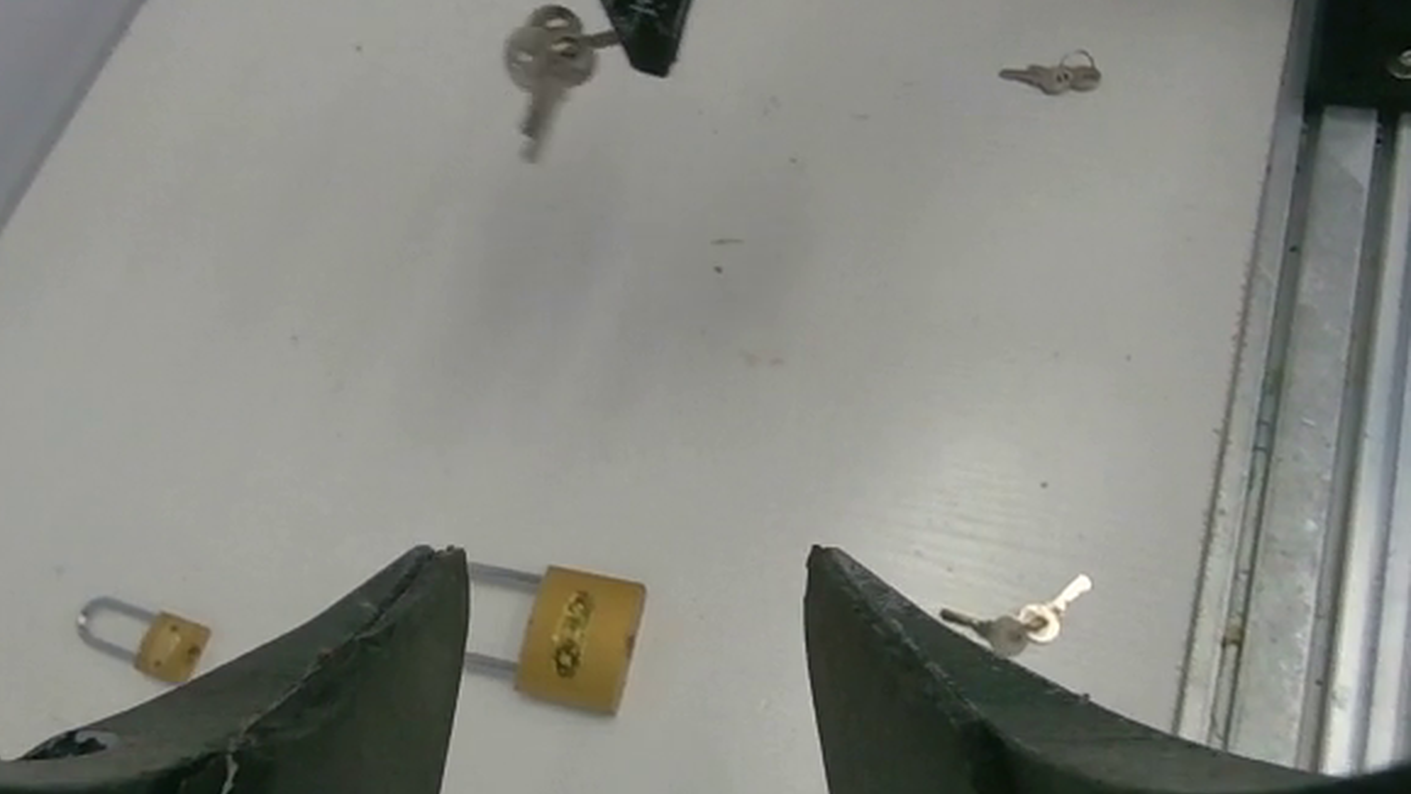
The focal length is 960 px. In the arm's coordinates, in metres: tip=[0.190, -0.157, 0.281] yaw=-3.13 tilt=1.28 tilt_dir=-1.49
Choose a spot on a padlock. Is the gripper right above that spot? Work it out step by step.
Padlock: at (172, 648)
Where the gripper would land: (790, 751)
Offset right in the image ≈ -0.289 m
Offset up in the image ≈ 0.049 m
Image right, in the arm's axes = (cos(yaw), sin(yaw)) = (cos(-3.13), sin(-3.13)) = (-1.000, -0.012)
Image up, in the arm's axes = (-sin(yaw), cos(yaw)) = (0.012, -1.000)
Move = offset right × image right + offset up × image up = -0.289 × (-1.000, -0.012) + 0.049 × (0.012, -1.000) = (0.290, -0.046) m
Goal = tip + move = (0.190, -0.157) + (0.290, -0.046) = (0.480, -0.203) m
Length of the move = √(0.290² + (-0.046)²) = 0.294 m
Lined up (within 0.02 m)? 0.294 ≥ 0.02, so no
